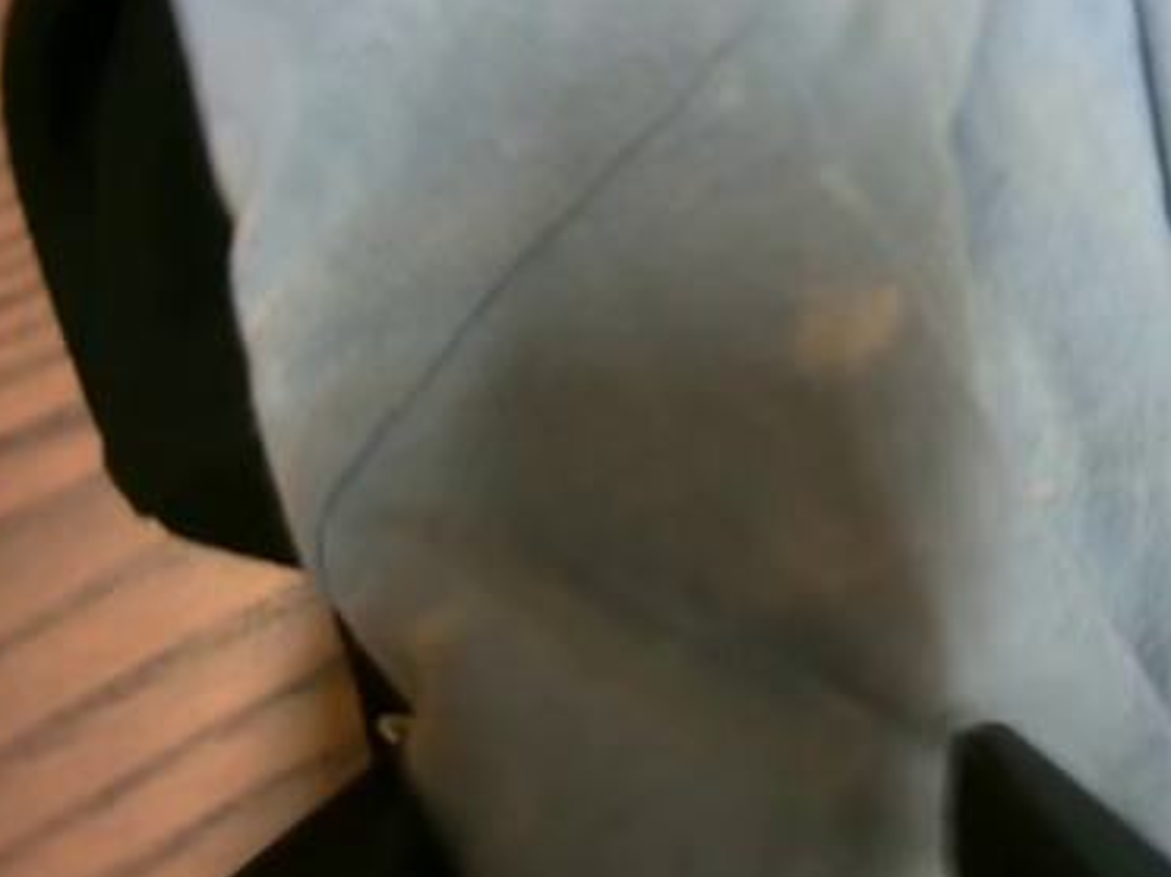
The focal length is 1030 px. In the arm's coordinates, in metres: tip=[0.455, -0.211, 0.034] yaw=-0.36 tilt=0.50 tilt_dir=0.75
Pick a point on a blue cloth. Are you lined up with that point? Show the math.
Blue cloth: at (983, 260)
Spot straight below the gripper: (707, 773)
Gap right in the picture ≈ 0.032 m
Gap up in the picture ≈ 0.051 m
Picture right, in the arm's axes = (cos(yaw), sin(yaw)) = (cos(-0.36), sin(-0.36)) = (0.936, -0.352)
Picture up, in the arm's axes = (-sin(yaw), cos(yaw)) = (0.352, 0.936)
Move = gap right × picture right + gap up × picture up = 0.032 × (0.936, -0.352) + 0.051 × (0.352, 0.936) = (0.048, 0.036) m
New position = tip + move = (0.455, -0.211) + (0.048, 0.036) = (0.503, -0.175) m
Distance to move = √(0.048² + 0.036²) = 0.060 m
Lined up (within 0.02 m)? 0.060 ≥ 0.02, so no
